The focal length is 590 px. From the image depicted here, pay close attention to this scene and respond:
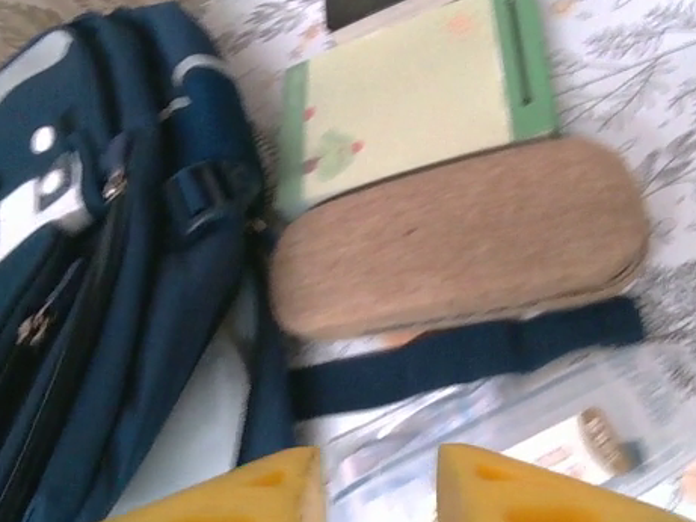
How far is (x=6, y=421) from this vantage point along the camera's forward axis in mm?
250

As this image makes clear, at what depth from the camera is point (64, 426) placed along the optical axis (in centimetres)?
23.0

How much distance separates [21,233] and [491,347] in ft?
0.789

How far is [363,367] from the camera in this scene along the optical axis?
0.868 ft

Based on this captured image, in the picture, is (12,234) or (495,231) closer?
(495,231)

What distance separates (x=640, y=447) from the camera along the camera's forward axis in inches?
7.96

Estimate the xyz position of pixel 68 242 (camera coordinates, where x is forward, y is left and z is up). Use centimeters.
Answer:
(28.4, 13.3, 0.9)

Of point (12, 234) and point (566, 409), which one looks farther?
point (12, 234)

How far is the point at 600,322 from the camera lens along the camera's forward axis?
21.7cm

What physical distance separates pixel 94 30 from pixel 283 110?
0.457 feet

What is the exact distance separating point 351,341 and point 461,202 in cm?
8.6

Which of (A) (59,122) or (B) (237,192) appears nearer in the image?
(B) (237,192)

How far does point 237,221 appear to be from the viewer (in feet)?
0.836

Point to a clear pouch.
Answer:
(535,408)

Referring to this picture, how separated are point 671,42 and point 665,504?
0.611ft

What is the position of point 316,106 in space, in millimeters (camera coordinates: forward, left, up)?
(315, 17, 83)

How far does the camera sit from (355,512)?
24.7 centimetres

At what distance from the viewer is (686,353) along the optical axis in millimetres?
204
